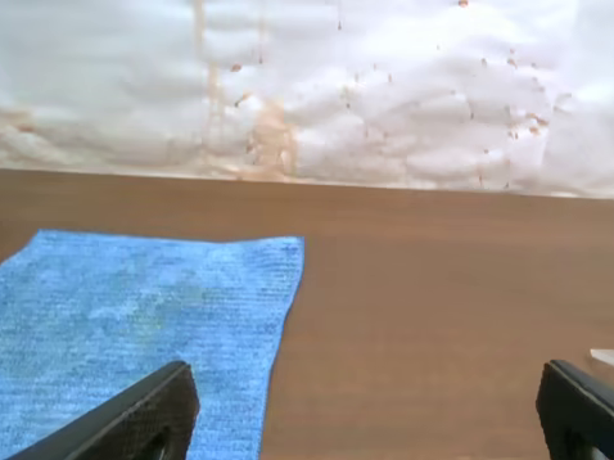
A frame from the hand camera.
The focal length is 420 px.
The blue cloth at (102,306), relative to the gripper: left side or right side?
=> left
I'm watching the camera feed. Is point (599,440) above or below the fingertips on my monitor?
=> below
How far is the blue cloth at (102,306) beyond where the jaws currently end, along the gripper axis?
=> 0.207 metres
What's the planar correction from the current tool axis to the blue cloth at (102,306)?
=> 0.236 metres to the left, then 0.144 metres down
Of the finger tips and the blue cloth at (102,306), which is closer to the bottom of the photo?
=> the finger tips
